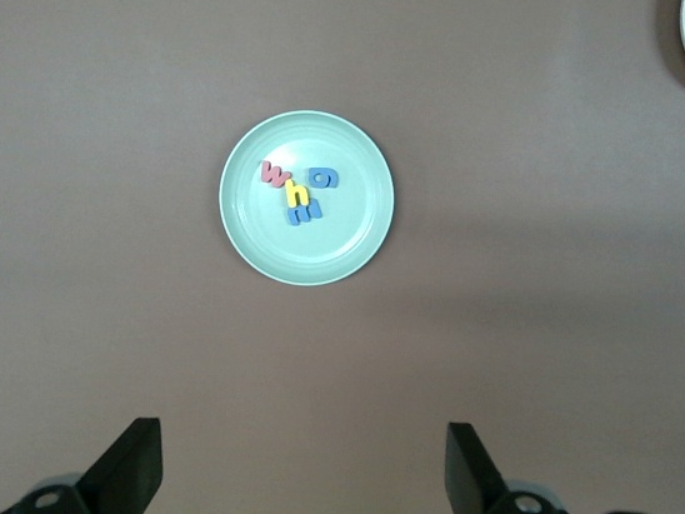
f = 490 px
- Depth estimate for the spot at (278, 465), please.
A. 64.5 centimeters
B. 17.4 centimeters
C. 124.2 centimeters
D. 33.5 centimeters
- A
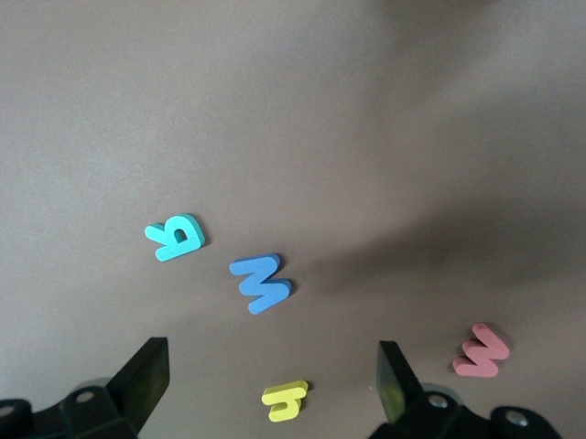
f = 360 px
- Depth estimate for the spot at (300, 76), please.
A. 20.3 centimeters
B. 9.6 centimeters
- A
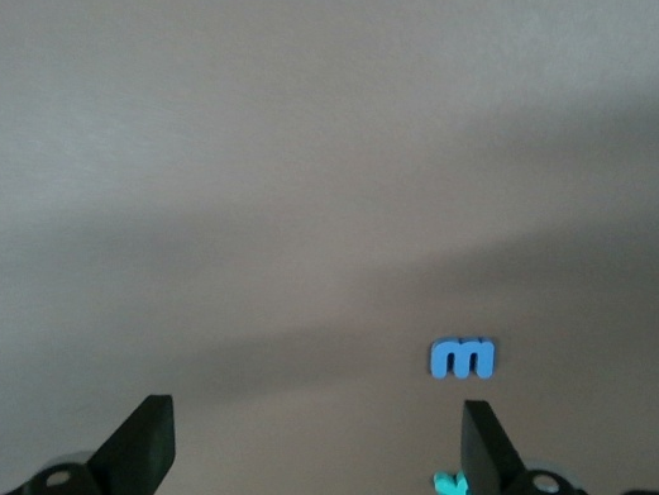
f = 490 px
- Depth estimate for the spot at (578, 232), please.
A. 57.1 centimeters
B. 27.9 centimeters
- B
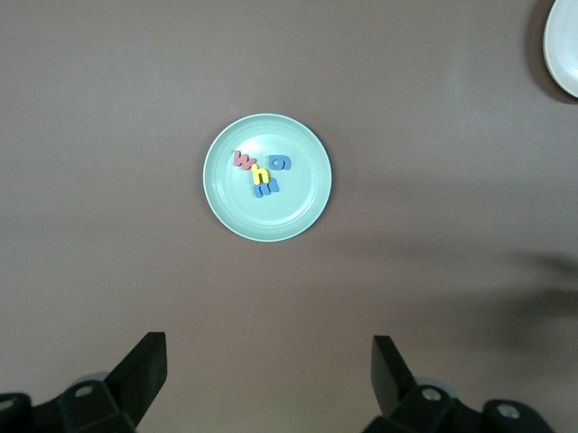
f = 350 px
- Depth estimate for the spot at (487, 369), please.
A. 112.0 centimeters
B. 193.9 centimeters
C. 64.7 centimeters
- C
